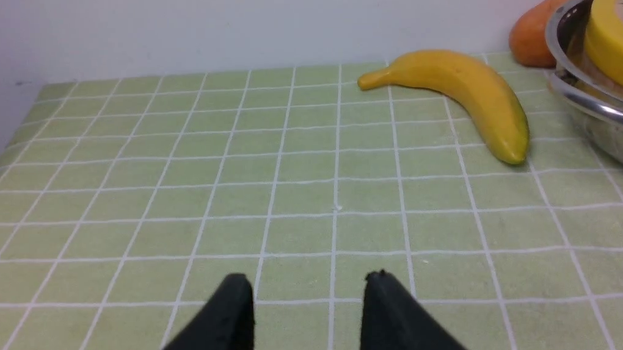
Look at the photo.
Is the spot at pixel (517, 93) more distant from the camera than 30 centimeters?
yes

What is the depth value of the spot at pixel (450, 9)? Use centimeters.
54.5

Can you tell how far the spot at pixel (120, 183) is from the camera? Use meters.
0.432

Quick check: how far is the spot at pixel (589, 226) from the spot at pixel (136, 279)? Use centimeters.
28.4

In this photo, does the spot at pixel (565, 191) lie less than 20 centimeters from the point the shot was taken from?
no

